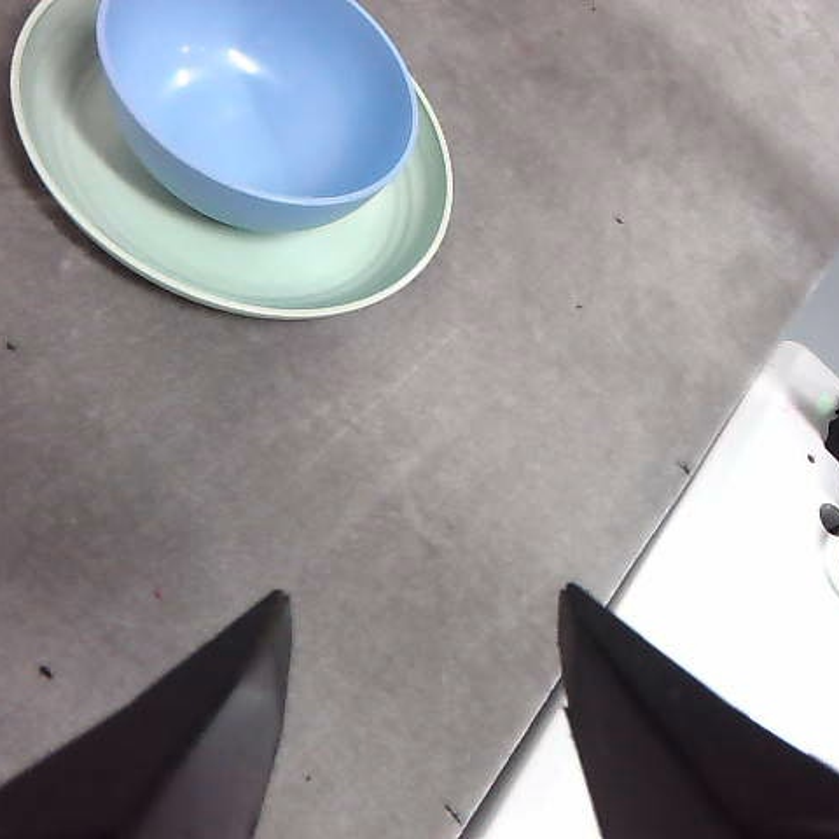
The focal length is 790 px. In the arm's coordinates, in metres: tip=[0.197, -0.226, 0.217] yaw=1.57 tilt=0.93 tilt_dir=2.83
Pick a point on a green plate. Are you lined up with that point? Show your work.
Green plate: pixel (331, 270)
Going straight down, the gripper lands at: (225, 757)
Offset right in the image ≈ 0.023 m
Offset up in the image ≈ 0.215 m
Image right, in the arm's axes = (cos(yaw), sin(yaw)) = (cos(1.57), sin(1.57)) = (0.001, 1.000)
Image up, in the arm's axes = (-sin(yaw), cos(yaw)) = (-1.000, 0.001)
Move = offset right * image right + offset up * image up = 0.023 * (0.001, 1.000) + 0.215 * (-1.000, 0.001) = (-0.215, 0.023) m
Goal = tip + move = (0.197, -0.226) + (-0.215, 0.023) = (-0.018, -0.203) m
Length of the move = sqrt((-0.215)^2 + 0.023^2) = 0.216 m
Lined up (within 0.02 m)? 0.216 >= 0.02, so no
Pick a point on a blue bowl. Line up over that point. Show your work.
Blue bowl: pixel (268, 112)
Going straight down, the gripper lands at: (225, 757)
Offset right in the image ≈ -0.017 m (measured in the arm's xy plane; from this camera angle, the point appears right of the landing spot)
Offset up in the image ≈ 0.294 m
Image right, in the arm's axes = (cos(yaw), sin(yaw)) = (cos(1.57), sin(1.57)) = (0.001, 1.000)
Image up, in the arm's axes = (-sin(yaw), cos(yaw)) = (-1.000, 0.001)
Move = offset right * image right + offset up * image up = -0.017 * (0.001, 1.000) + 0.294 * (-1.000, 0.001) = (-0.294, -0.017) m
Goal = tip + move = (0.197, -0.226) + (-0.294, -0.017) = (-0.097, -0.243) m
Length of the move = sqrt((-0.294)^2 + (-0.017)^2) = 0.294 m
Lined up to begin with (within 0.02 m)? 0.294 >= 0.02, so no
